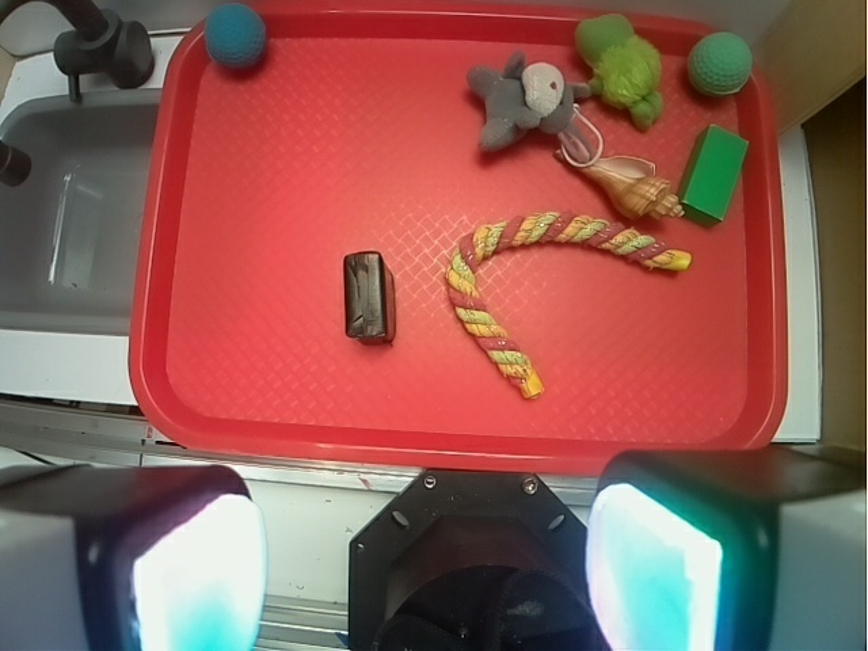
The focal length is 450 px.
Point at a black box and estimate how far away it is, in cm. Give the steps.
Pixel: (368, 294)
Edges: (368, 251), (370, 343)
Size in pixels = √((370 − 368)² + (343 − 251)²) = 92 px
True size ≈ 5.2 cm
Depth = focal length × true size ÷ size in pixels = 450 × 5.2 ÷ 92 = 25.4 cm
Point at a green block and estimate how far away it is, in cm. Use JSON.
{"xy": [714, 174], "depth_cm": 27.9}
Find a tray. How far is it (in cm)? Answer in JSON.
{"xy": [244, 163], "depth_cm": 30.7}
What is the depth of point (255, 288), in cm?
29.9
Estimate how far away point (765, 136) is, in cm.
28.1
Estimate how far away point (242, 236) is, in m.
0.302
